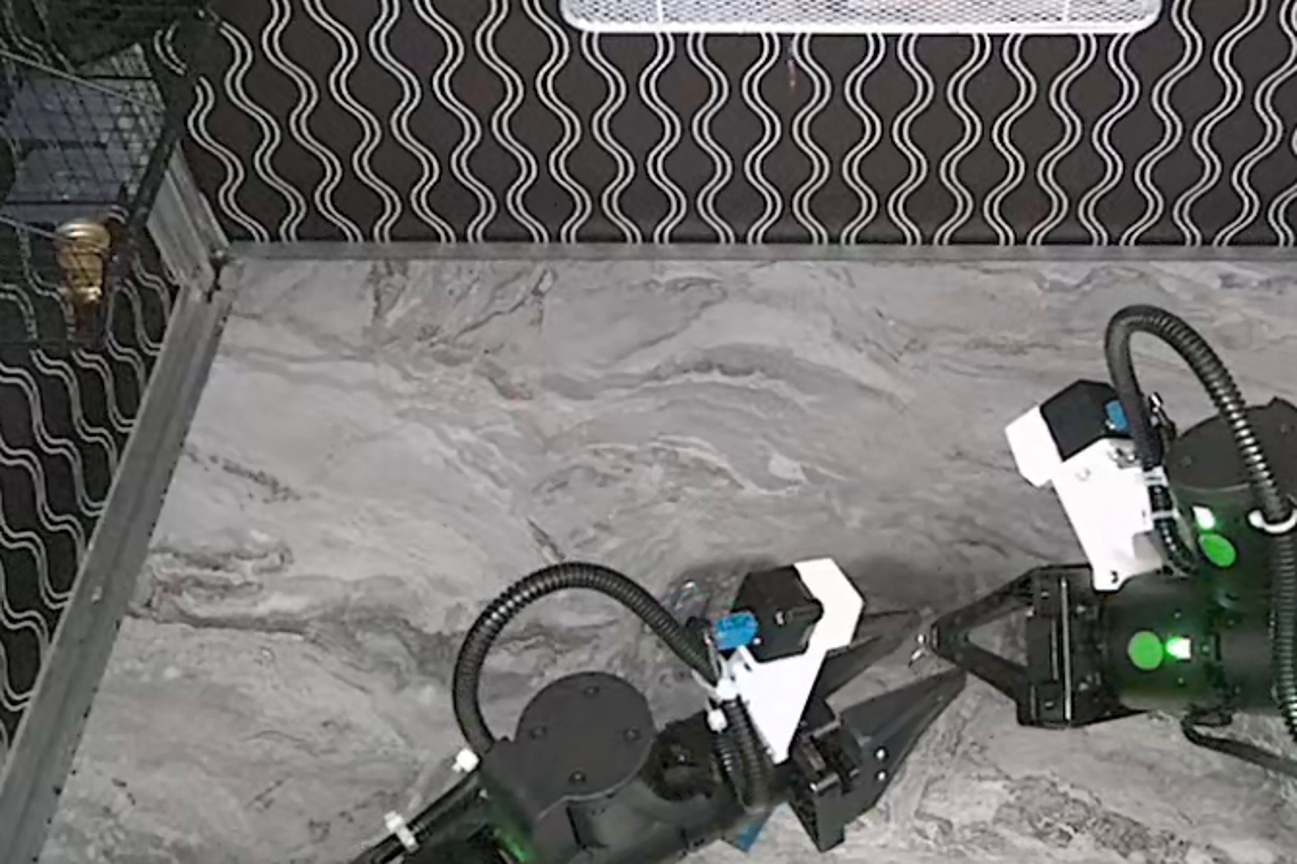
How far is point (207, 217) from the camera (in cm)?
122.9
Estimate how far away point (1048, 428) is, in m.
0.643
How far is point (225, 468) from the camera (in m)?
1.082
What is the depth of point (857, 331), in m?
1.169
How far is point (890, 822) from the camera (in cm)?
91.3
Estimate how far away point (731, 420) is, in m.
1.119
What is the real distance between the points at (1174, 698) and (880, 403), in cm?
56.0
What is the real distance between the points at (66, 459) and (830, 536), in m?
0.565
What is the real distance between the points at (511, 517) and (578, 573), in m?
0.524
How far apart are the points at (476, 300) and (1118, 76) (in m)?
0.549
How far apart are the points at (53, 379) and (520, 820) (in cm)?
66.6
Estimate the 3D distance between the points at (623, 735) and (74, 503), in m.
0.685
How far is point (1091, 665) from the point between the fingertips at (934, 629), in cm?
10.4
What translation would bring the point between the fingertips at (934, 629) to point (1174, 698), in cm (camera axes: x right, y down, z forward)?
8.9, 1.3, -10.2
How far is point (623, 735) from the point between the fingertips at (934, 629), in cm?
17.2
